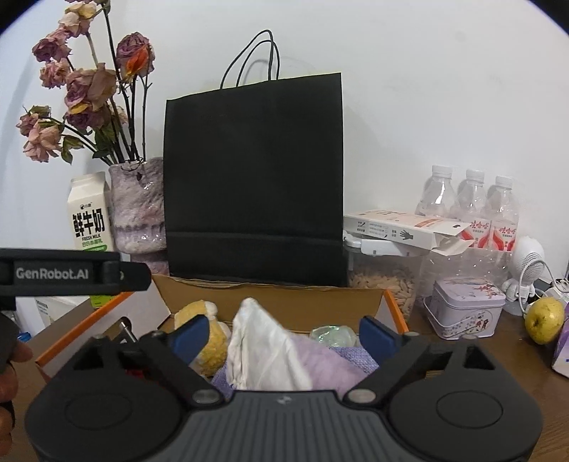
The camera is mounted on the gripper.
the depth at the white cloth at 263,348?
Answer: I'd say 0.140 m.
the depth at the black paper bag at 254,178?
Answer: I'd say 0.313 m.
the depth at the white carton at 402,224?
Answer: I'd say 0.286 m.
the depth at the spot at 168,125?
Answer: I'd say 0.316 m.
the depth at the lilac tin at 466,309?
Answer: I'd say 0.281 m.
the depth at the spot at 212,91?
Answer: I'd say 0.292 m.
